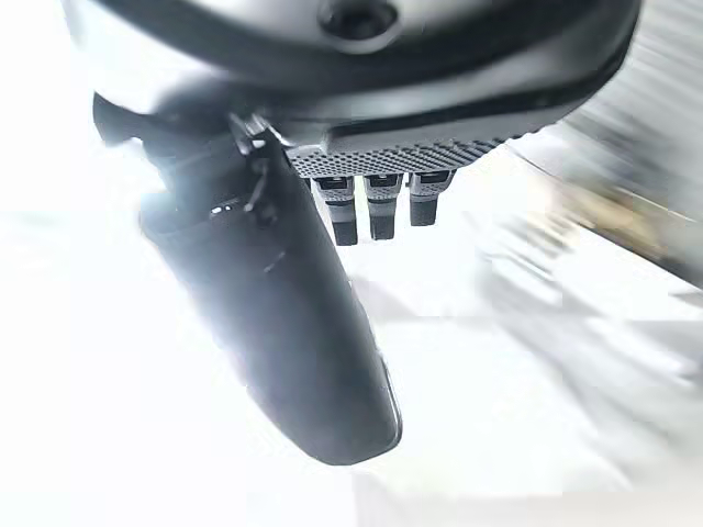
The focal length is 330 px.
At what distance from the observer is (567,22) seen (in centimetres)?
4.4

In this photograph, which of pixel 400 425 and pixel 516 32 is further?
pixel 400 425

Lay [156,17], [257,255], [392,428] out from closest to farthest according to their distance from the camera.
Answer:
[156,17] < [257,255] < [392,428]

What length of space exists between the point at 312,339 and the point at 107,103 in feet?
0.186

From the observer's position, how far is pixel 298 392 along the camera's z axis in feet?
0.270

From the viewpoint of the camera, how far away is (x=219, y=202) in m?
0.060

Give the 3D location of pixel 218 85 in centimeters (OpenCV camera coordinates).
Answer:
(-1.9, -2.7, 4.7)

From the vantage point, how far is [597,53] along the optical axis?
4.8 centimetres

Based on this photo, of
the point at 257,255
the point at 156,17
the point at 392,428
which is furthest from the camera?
the point at 392,428

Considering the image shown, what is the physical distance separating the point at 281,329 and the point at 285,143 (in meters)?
0.038

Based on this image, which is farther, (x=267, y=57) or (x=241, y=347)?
(x=241, y=347)

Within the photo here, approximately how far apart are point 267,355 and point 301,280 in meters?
0.020

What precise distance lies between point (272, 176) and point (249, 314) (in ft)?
0.094

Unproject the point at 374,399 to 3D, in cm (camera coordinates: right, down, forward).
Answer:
(0.7, 3.5, 9.2)

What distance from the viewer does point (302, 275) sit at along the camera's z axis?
0.070 m

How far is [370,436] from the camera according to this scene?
0.096 meters

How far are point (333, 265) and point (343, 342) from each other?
1.9 centimetres

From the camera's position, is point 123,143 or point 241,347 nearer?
point 123,143

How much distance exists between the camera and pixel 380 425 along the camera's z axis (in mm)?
97

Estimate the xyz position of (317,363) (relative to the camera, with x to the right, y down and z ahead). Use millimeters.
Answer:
(-8, 22, 80)

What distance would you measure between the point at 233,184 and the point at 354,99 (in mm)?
25

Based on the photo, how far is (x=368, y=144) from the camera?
0.205ft

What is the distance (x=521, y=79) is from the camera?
0.048m
